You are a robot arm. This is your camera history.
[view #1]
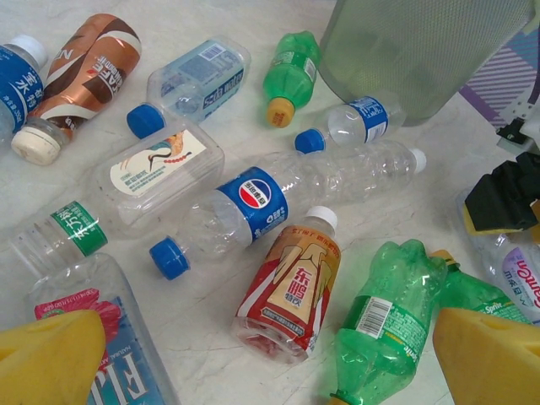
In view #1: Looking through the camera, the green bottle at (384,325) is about 9.4 inches away.
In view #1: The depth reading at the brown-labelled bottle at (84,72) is 11.6 inches.
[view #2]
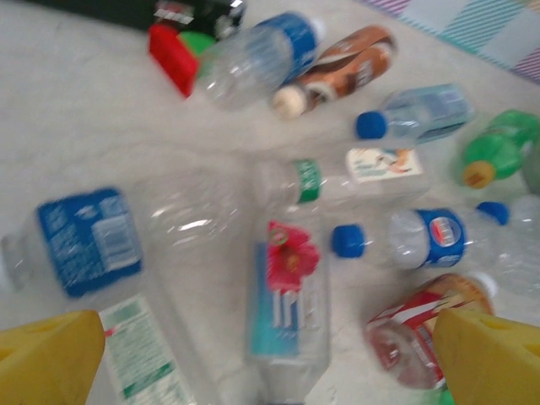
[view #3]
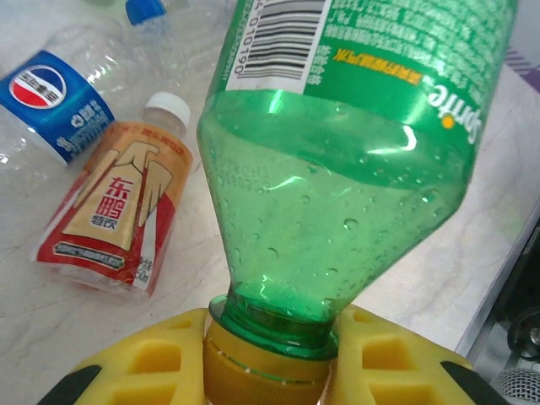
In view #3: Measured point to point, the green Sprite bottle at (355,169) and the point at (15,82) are 8.0 inches apart.
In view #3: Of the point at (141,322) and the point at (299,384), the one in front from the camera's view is the point at (299,384).
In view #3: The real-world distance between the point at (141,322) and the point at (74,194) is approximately 3.4 inches.
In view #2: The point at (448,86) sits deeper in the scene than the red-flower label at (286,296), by 6.7 inches.
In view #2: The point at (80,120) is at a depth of 10.8 inches.
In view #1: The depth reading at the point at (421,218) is 15.4 inches.
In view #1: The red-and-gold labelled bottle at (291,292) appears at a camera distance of 9.0 inches.
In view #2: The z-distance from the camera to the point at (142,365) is 6.7 inches.
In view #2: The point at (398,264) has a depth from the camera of 11.4 inches.
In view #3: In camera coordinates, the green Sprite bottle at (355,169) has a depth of 2.3 inches.
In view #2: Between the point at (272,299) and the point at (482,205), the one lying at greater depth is the point at (482,205).
